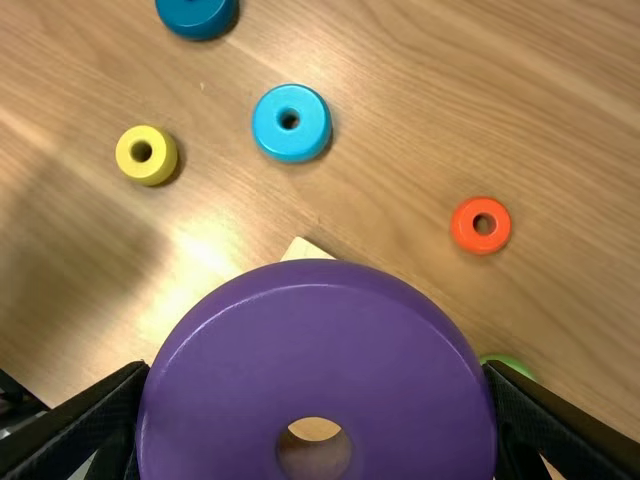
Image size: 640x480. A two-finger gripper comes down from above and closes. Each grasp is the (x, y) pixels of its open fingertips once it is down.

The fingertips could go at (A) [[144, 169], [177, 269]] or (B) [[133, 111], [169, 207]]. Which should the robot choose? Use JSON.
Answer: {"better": "B", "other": "finger_hits_object"}

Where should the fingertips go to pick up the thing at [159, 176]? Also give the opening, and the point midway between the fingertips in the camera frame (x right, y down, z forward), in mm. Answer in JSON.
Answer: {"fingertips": [[132, 193], [173, 122]], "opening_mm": 68, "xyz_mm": [-134, -70, 322]}

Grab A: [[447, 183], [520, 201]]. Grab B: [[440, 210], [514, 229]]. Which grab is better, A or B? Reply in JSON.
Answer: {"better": "B", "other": "slips"}

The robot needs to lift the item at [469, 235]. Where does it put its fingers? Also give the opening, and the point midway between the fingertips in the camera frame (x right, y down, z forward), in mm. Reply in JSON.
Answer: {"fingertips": [[463, 187], [487, 267]], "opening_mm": 65, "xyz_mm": [125, -11, 299]}

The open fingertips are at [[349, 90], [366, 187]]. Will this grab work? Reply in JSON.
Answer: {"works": false, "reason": "misses"}

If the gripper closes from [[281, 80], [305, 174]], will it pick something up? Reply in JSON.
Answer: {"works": true}

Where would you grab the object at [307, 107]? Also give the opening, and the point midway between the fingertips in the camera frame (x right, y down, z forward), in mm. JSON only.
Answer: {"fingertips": [[243, 146], [341, 108]], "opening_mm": 85, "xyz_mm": [-17, -92, 315]}

